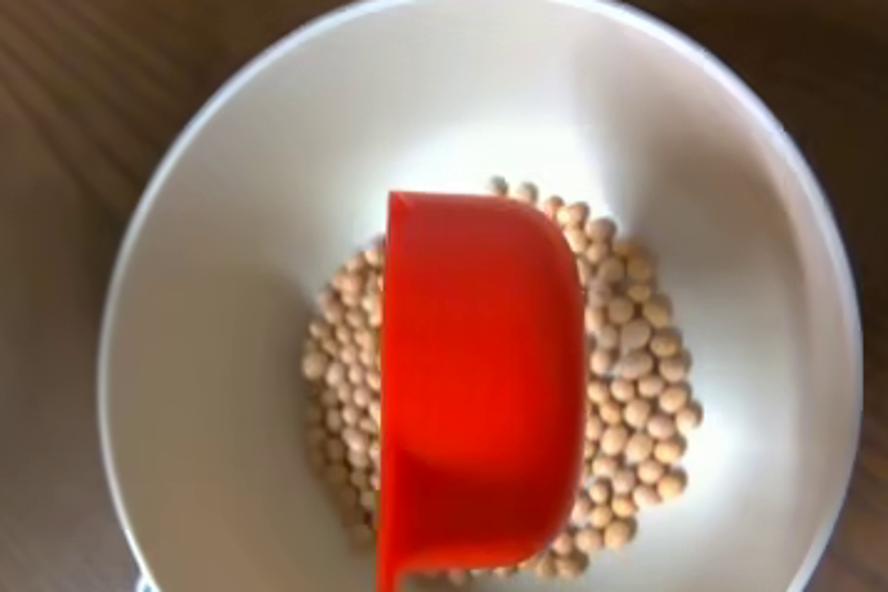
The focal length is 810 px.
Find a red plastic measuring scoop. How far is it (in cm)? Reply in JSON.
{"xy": [481, 317], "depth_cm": 9.7}
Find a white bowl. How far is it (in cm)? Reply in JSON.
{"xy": [461, 83], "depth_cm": 18.9}
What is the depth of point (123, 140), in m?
0.333
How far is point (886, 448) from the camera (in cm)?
22.4
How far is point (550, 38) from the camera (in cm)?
16.7
